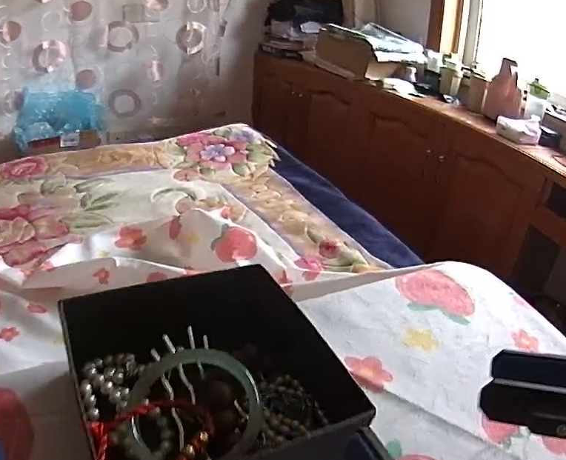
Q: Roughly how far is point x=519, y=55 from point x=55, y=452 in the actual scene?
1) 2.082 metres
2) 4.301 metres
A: 1)
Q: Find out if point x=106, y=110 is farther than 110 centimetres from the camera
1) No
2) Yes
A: 2)
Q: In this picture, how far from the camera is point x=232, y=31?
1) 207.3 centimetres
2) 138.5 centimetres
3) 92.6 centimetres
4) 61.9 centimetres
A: 1)
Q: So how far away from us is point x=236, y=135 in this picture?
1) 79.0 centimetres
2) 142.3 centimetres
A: 2)
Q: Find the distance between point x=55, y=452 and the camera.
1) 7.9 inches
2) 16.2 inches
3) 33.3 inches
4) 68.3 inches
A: 1)
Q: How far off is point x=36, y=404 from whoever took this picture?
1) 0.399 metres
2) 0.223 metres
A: 2)
